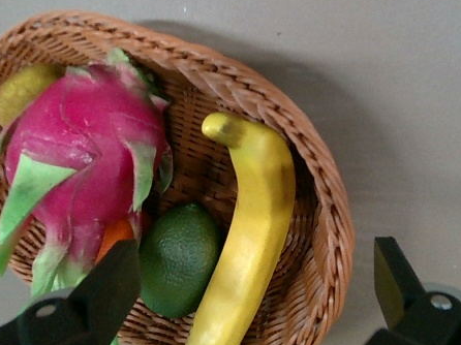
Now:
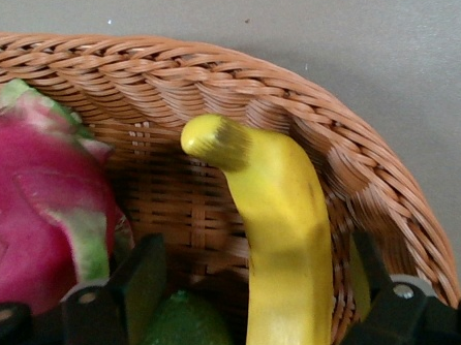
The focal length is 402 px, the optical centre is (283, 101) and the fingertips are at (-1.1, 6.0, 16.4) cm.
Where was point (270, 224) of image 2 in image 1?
[250, 183]
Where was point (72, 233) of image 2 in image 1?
[135, 157]
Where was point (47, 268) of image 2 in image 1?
[119, 171]
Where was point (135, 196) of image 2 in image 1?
[179, 135]
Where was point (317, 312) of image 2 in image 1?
[269, 242]
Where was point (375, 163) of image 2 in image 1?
[320, 168]
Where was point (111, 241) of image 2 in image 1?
[157, 163]
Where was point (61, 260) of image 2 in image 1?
[127, 170]
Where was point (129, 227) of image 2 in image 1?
[171, 154]
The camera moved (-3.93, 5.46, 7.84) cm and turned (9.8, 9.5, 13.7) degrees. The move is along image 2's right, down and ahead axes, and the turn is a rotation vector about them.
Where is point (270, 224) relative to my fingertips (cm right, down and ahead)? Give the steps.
In image 1: (250, 183)
Lens distortion: small
Without the rotation = (250, 183) rotated by (-9.8, -9.5, -13.7) degrees = (209, 275)
Parallax in x = 209 − 270 = -61 px
Pixels from centre = 209 − 283 = -74 px
Depth = (focal length × move right − pixels from centre × move ahead) ÷ parallax = (402 × (-3.93) − (-74) × 7.84) ÷ (-61) = (-1579.86 − (-580.16)) ÷ (-61) = -999.7 ÷ (-61) = 16.4 cm
Right of the camera = (x − centre x) × depth ÷ focal length = (270 − 283) × 16.4 ÷ 402 = -0.5 cm
Down from the camera = (y − centre y) × depth ÷ focal length = (224 − 101) × 16.4 ÷ 402 = 5.0 cm
Offset = (right, down, depth) − fingertips = (-0.5, 5.0, 16.4) − (-1.1, 6.0, 16.4) = (0.6, -1.0, 0.0) cm
Between the fingers? yes
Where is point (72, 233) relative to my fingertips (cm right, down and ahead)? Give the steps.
In image 1: (135, 157)
Lens distortion: small
Without the rotation = (135, 157) rotated by (-9.8, -9.5, -13.7) degrees = (74, 284)
Parallax in y = 284 − 233 = 51 px
Pixels from centre = 284 − 101 = 183 px
Depth = (focal length × move down − pixels from centre × move ahead) ÷ parallax = (402 × 5.46 − 183 × 7.84) ÷ 51 = (2194.92 − 1434.72) ÷ 51 = 760.2 ÷ 51 = 14.9 cm
Right of the camera = (x − centre x) × depth ÷ focal length = (72 − 283) × 14.9 ÷ 402 = -7.8 cm
Down from the camera = (y − centre y) × depth ÷ focal length = (233 − 101) × 14.9 ÷ 402 = 4.9 cm
Offset = (right, down, depth) − fingertips = (-7.8, 4.9, 14.9) − (-1.1, 6.0, 16.4) = (-6.7, -1.1, -1.5) cm
Between the fingers? no
